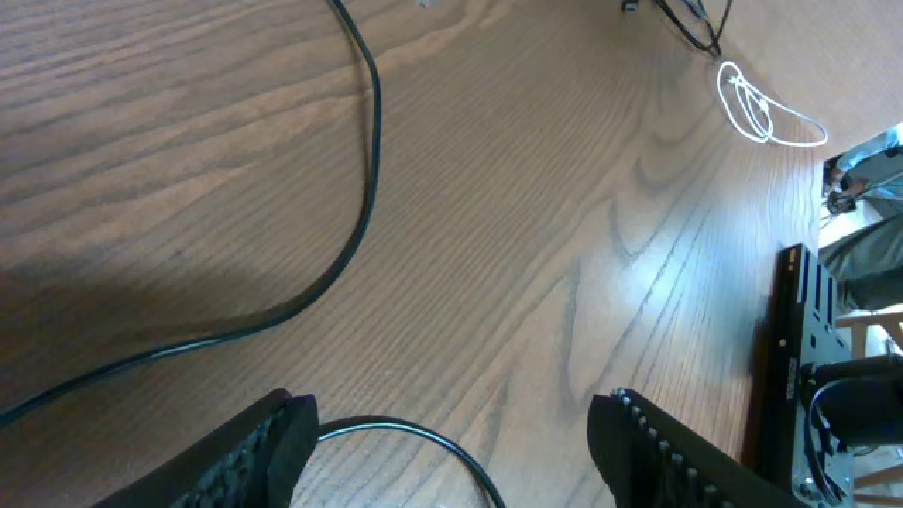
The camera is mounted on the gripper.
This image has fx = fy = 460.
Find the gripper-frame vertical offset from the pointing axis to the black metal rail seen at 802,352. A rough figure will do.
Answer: 7 in down
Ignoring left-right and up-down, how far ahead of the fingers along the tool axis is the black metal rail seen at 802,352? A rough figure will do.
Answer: 9 in
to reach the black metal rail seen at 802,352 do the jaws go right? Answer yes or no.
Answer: yes
